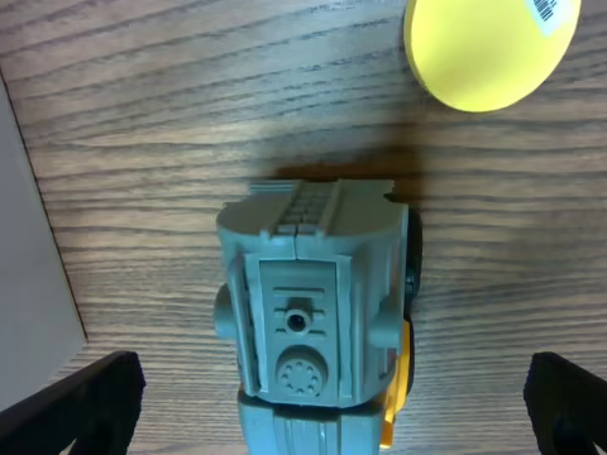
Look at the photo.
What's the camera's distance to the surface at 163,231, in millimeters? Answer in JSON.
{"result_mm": 175}

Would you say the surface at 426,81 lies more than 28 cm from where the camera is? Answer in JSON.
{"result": false}

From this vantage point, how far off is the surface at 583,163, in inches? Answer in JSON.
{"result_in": 5.3}

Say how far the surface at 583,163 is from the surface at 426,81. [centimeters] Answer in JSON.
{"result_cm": 6.6}

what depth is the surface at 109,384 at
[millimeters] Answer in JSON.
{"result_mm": 88}

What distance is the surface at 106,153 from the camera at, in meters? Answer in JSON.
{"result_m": 0.166}

